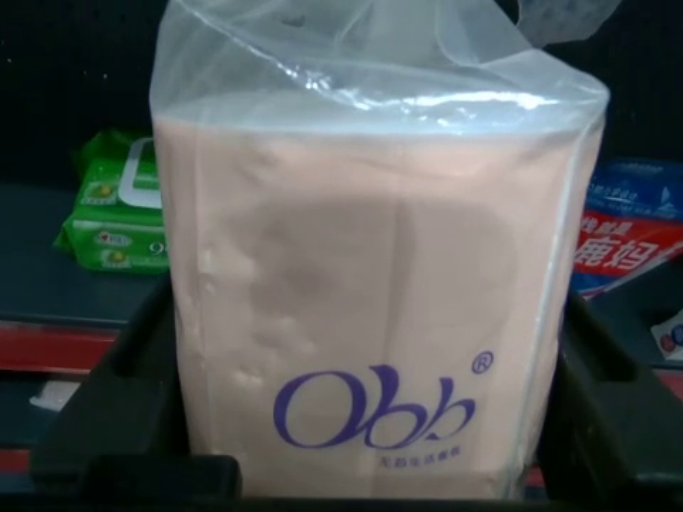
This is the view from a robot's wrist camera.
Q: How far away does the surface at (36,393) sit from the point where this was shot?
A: 68.9 cm from the camera.
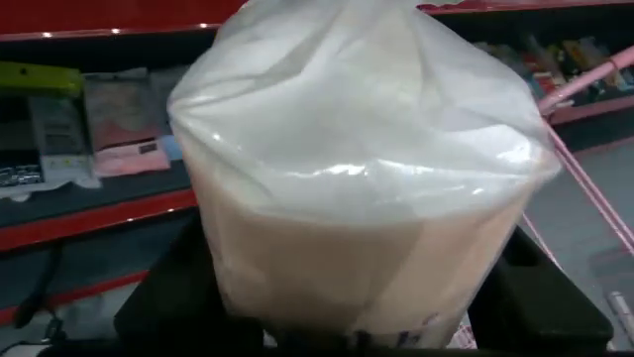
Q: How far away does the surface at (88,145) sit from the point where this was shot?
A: 58.8 cm from the camera.
